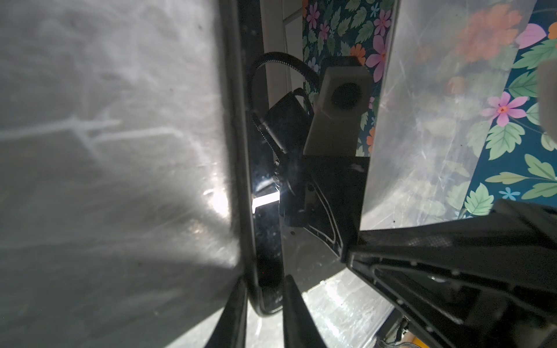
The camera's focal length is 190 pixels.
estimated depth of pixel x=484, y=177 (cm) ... 45.5
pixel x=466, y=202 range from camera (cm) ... 49.4
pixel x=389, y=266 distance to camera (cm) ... 9.5
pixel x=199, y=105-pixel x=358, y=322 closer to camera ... pixel x=199, y=105
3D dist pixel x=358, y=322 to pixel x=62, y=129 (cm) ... 29.9
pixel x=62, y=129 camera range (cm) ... 4.6
